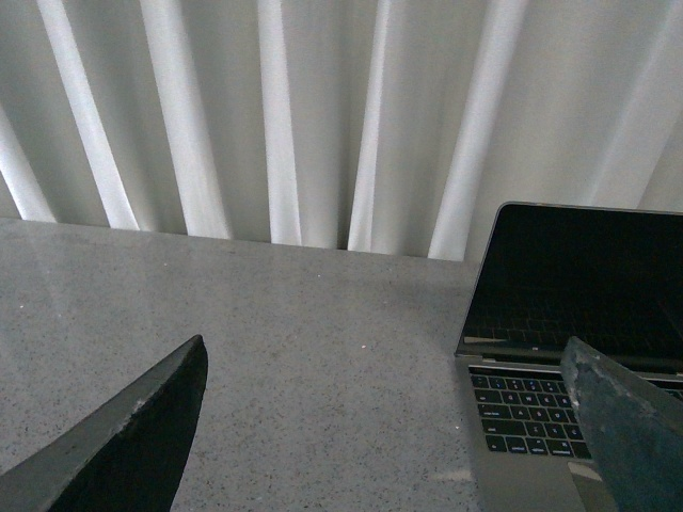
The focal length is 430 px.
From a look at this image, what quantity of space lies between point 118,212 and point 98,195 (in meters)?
0.063

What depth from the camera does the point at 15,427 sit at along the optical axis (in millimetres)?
398

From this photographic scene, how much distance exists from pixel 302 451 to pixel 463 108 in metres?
0.461

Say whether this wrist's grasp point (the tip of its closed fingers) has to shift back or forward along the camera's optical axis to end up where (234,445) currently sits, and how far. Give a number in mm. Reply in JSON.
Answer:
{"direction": "forward", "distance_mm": 288}

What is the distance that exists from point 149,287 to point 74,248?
0.192 m

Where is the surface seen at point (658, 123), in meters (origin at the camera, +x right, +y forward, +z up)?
(0.397, 0.526, 0.174)

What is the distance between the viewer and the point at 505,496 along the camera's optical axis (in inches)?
13.99

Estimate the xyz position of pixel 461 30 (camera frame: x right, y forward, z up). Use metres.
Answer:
(0.150, 0.524, 0.288)

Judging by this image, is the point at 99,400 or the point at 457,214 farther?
the point at 457,214

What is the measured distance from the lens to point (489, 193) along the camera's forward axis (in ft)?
2.067

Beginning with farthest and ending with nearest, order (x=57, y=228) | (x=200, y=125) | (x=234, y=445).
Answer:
(x=57, y=228), (x=200, y=125), (x=234, y=445)

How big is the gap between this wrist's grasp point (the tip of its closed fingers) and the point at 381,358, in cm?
40.5

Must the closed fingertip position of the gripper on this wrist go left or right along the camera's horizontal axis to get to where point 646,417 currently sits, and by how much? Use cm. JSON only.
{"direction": "right", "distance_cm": 4.5}

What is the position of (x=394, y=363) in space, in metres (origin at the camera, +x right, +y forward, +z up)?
(0.061, 0.490, -0.116)

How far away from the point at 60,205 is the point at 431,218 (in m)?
0.650

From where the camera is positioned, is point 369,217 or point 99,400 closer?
point 99,400

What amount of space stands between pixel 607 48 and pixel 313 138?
15.07 inches

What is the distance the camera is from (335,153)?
2.052 feet

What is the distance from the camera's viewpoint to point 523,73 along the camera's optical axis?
539mm

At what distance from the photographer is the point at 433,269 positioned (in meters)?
0.666

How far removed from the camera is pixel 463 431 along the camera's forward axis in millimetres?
412

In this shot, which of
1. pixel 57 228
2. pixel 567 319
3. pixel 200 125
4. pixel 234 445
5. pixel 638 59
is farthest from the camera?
pixel 57 228

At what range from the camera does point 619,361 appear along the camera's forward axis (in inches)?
18.52

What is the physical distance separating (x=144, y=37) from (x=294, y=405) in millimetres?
521

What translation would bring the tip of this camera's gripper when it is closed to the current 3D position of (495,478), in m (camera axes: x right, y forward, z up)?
(0.126, 0.267, -0.167)

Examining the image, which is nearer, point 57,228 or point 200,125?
point 200,125

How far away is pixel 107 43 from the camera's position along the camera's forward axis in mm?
577
